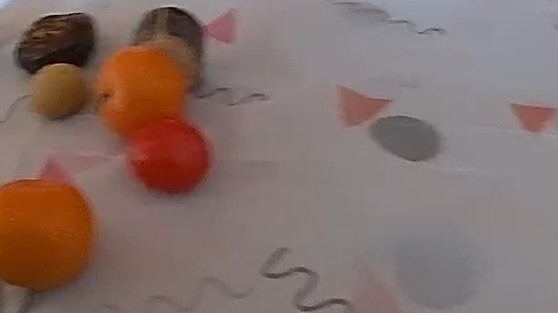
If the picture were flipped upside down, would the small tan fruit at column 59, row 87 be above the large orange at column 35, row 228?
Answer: no
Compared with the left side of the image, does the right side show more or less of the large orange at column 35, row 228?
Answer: less
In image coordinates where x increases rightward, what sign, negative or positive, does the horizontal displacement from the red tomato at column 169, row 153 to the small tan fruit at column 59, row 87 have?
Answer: negative
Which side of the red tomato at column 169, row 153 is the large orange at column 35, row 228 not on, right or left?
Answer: right
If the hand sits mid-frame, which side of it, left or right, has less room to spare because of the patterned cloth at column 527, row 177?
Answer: right
